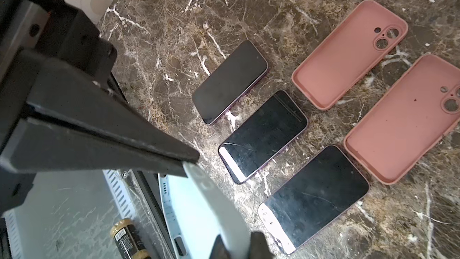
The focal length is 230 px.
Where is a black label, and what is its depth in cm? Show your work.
Pixel: (129, 251)
Edge pixels: (121, 228), (134, 254)
Size in pixels = √((134 - 121)² + (254 - 228)²) = 29 px
Real size ≈ 4.7 cm
Distance = focal length · real size / size in pixels = 230 · 4.7 / 29 = 37.3 cm
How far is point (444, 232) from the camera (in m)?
0.26
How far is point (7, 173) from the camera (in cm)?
9.8
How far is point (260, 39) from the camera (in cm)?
39.8
